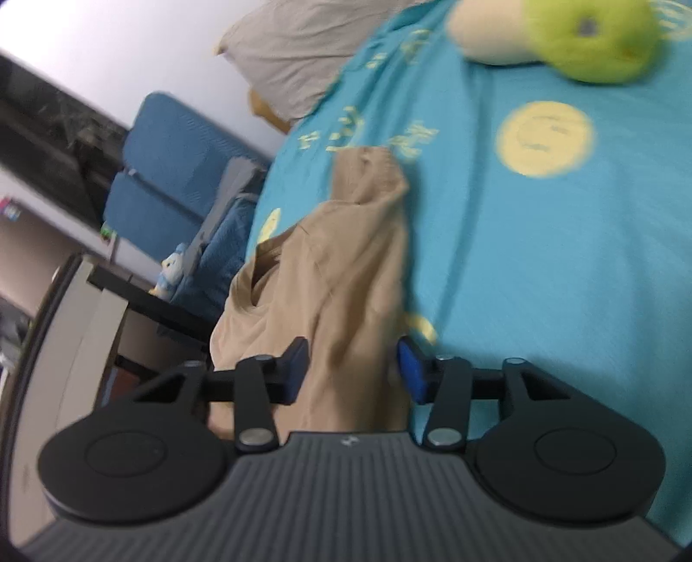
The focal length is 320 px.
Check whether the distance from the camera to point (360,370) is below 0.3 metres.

yes

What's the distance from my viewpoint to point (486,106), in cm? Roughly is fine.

Roughly 21 centimetres from the viewpoint.

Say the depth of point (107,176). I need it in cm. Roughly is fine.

Maybe 121 centimetres.

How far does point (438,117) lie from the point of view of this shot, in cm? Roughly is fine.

Roughly 25 centimetres from the viewpoint.

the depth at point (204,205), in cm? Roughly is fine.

117 centimetres from the camera.

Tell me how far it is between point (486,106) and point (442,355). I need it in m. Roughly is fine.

Roughly 0.19 metres in a straight line.

